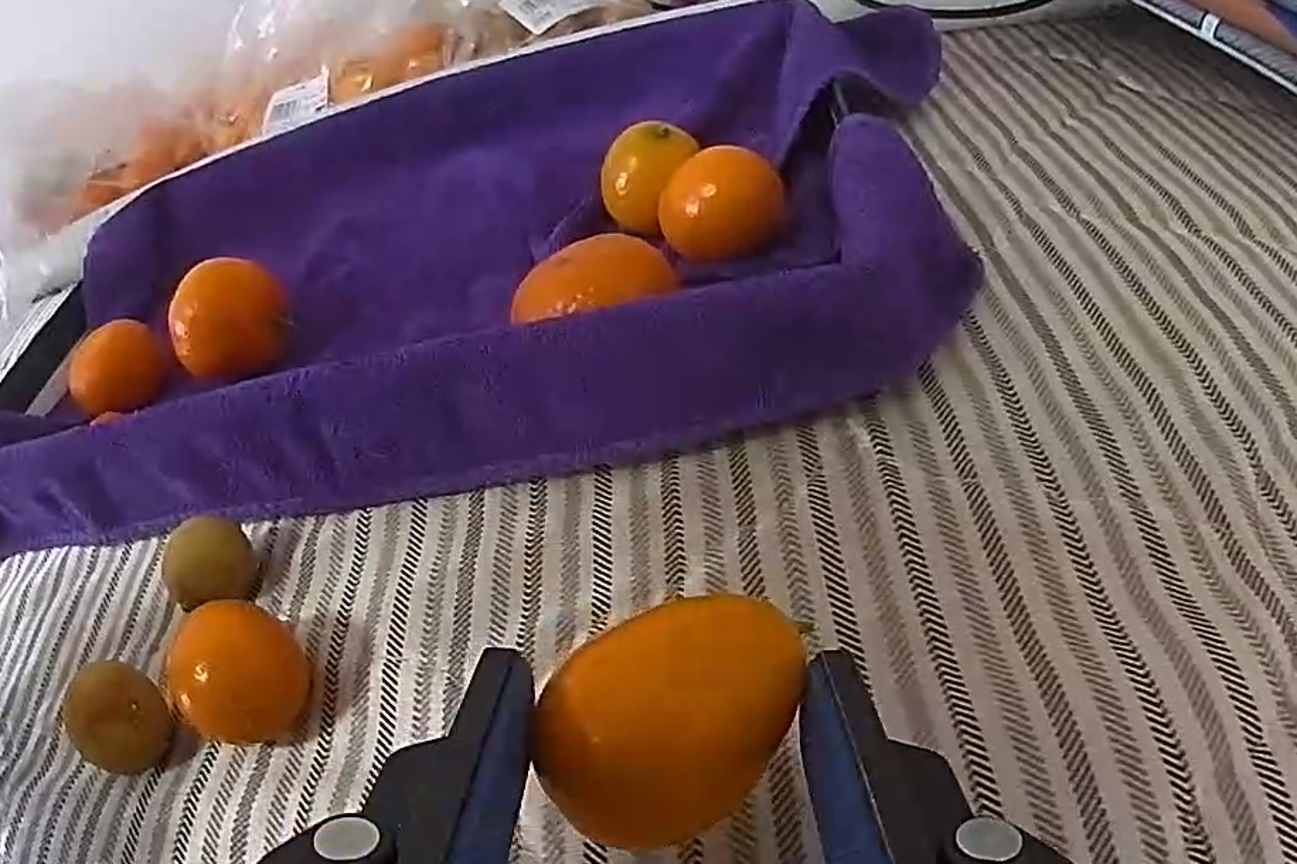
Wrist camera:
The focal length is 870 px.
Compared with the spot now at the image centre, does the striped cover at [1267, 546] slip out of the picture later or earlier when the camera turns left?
earlier

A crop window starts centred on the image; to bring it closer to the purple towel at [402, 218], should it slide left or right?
left

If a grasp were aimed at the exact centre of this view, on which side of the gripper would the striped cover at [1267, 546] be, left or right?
right

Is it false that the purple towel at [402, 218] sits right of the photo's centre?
yes

